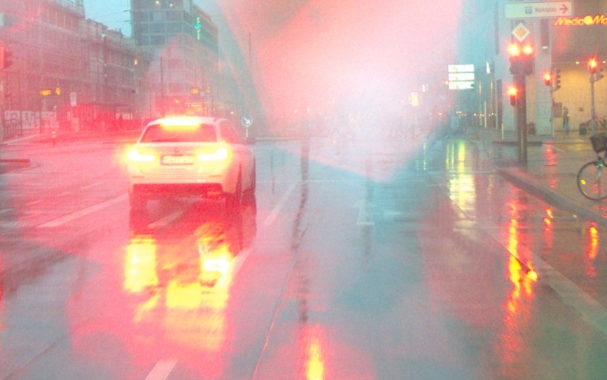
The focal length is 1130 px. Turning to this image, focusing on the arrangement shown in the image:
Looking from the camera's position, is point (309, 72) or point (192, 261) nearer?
point (192, 261)

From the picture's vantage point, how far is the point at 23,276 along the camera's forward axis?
33451mm

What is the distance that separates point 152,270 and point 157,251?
0.32 metres

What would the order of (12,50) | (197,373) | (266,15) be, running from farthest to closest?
(266,15)
(12,50)
(197,373)

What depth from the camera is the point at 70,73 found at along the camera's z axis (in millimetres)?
33463

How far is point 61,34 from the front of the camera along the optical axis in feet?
109

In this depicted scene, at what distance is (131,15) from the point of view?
33.6m

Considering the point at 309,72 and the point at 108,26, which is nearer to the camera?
the point at 108,26

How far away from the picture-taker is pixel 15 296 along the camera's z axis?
110 feet

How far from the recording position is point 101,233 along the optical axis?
59.7ft

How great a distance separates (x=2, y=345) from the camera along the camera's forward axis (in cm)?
3331

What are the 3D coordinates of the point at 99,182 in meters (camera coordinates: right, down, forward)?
(-3.26, -0.12, 18.45)

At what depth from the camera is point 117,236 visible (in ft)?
60.4

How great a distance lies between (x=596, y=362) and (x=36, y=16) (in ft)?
61.6

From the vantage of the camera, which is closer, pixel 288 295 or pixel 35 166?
pixel 288 295

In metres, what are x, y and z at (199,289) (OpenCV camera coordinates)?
(-1.65, 1.51, 18.40)

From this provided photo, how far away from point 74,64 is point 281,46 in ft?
96.3

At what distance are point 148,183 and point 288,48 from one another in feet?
145

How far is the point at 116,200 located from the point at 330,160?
44075mm

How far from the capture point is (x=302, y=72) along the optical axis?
204 feet

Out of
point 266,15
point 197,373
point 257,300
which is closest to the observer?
point 197,373

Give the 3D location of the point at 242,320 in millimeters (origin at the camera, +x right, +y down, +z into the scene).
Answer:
(-961, 1985, 18345)

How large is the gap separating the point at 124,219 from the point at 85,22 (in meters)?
16.2
